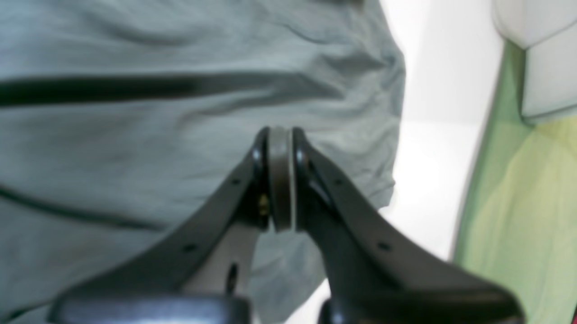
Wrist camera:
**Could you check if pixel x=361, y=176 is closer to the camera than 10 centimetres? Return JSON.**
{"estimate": false}

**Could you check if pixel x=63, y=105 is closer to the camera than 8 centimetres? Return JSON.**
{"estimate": false}

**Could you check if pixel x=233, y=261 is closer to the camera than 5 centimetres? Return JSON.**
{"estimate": false}

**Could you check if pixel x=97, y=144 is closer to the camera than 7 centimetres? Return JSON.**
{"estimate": false}

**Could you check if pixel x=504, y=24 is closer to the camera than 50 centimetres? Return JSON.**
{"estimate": true}

